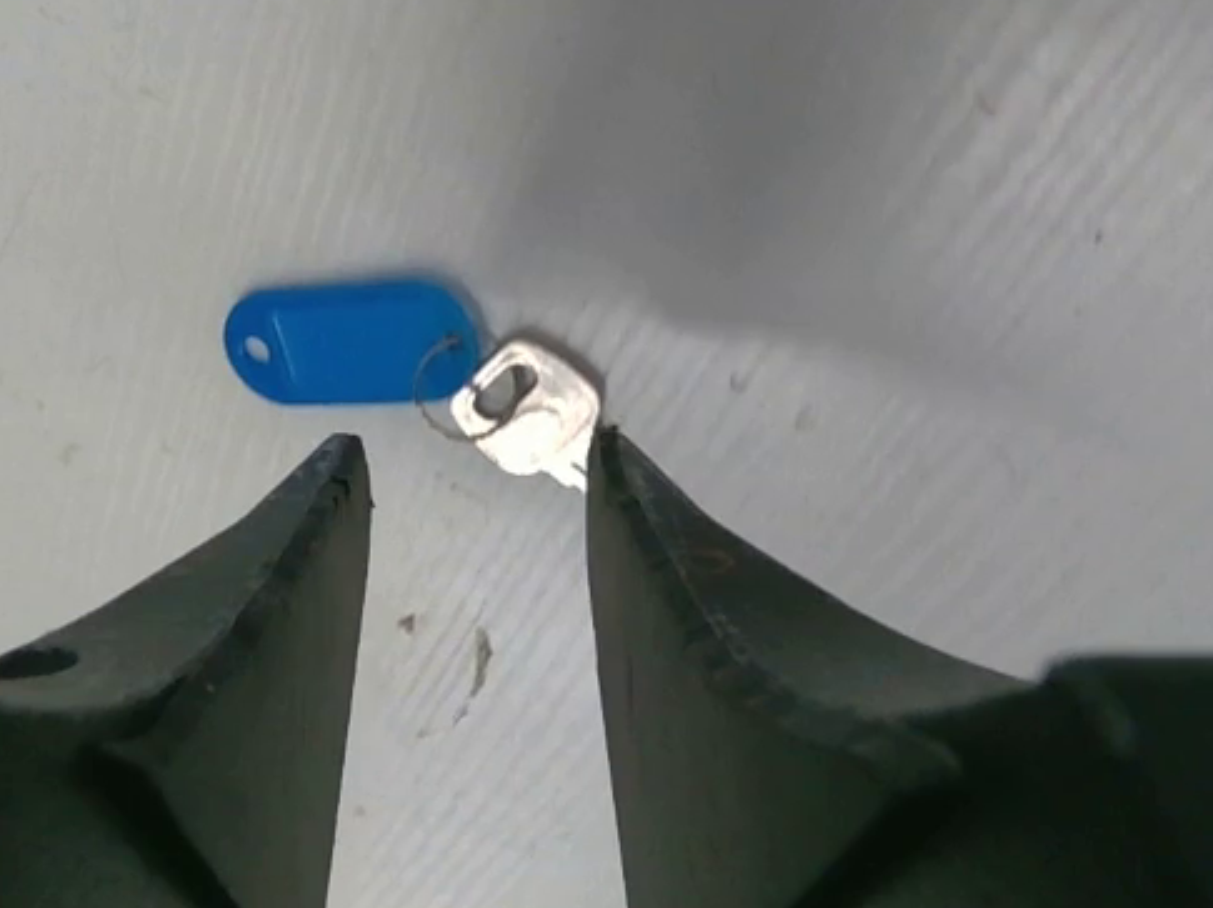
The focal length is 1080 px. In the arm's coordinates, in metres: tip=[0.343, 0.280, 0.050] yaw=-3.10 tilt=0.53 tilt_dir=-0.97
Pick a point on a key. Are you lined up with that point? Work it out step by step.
Key: pixel (531, 438)
Where the gripper would land: (533, 357)
Offset right in the image ≈ -0.001 m
Offset up in the image ≈ -0.016 m
Image right, in the arm's axes = (cos(yaw), sin(yaw)) = (cos(-3.10), sin(-3.10)) = (-0.999, -0.042)
Image up, in the arm's axes = (-sin(yaw), cos(yaw)) = (0.042, -0.999)
Move = offset right × image right + offset up × image up = -0.001 × (-0.999, -0.042) + (-0.016) × (0.042, -0.999) = (0.000, 0.016) m
New position = tip + move = (0.343, 0.280) + (0.000, 0.016) = (0.343, 0.296) m
Length of the move = √(0.000² + 0.016²) = 0.016 m
Lined up (within 0.02 m)? 0.016 < 0.02, so yes
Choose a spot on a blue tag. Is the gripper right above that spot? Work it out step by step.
Blue tag: pixel (346, 341)
Where the gripper would land: (533, 357)
Offset right in the image ≈ -0.033 m
Offset up in the image ≈ -0.002 m
Image right, in the arm's axes = (cos(yaw), sin(yaw)) = (cos(-3.10), sin(-3.10)) = (-0.999, -0.042)
Image up, in the arm's axes = (-sin(yaw), cos(yaw)) = (0.042, -0.999)
Move = offset right × image right + offset up × image up = -0.033 × (-0.999, -0.042) + (-0.002) × (0.042, -0.999) = (0.033, 0.003) m
New position = tip + move = (0.343, 0.280) + (0.033, 0.003) = (0.376, 0.283) m
Length of the move = √(0.033² + 0.003²) = 0.033 m
Lined up (within 0.02 m)? 0.033 ≥ 0.02, so no
